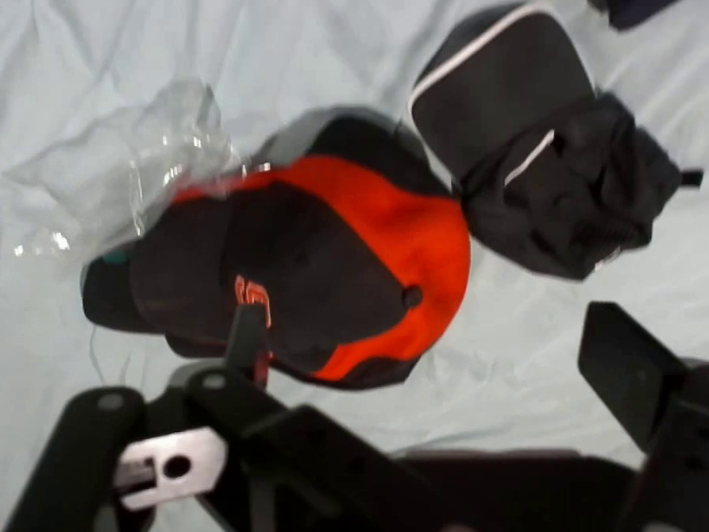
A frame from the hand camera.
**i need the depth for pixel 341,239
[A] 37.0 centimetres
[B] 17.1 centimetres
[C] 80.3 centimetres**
[A]

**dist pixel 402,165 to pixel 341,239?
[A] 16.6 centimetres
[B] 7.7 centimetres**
[B]

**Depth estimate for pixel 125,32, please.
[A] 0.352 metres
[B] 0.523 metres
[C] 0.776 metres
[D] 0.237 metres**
[A]

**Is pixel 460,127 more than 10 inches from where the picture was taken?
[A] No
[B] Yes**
[B]

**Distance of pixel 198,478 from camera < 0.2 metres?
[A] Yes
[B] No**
[A]

